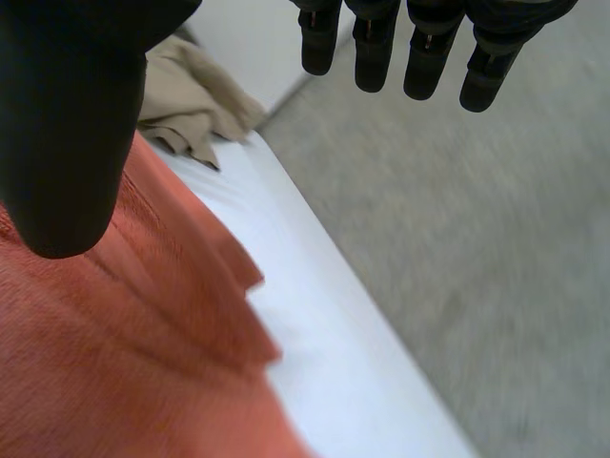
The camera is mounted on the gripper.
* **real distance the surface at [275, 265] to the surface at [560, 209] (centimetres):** 43
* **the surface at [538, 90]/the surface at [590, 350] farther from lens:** surface at [538, 90]
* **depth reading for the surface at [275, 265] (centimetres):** 44
